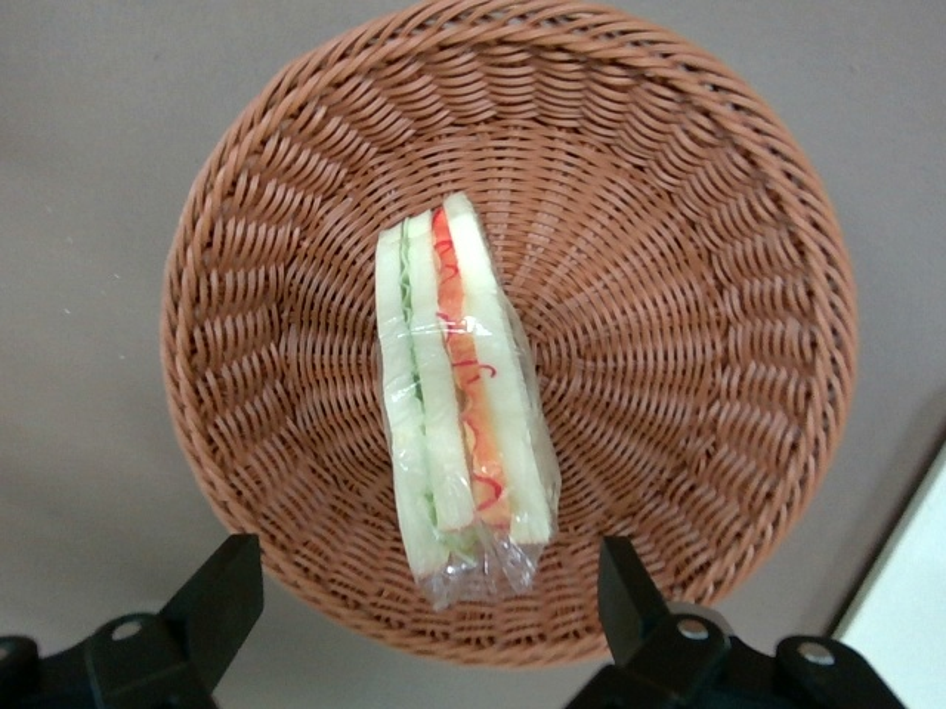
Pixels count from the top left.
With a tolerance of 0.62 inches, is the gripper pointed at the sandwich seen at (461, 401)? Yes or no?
No

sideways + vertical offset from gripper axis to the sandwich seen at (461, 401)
Right: 0.3 inches, then up: 1.3 inches

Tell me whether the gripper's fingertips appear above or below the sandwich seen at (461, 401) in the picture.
Below

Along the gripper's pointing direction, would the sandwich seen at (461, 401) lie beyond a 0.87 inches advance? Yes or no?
Yes

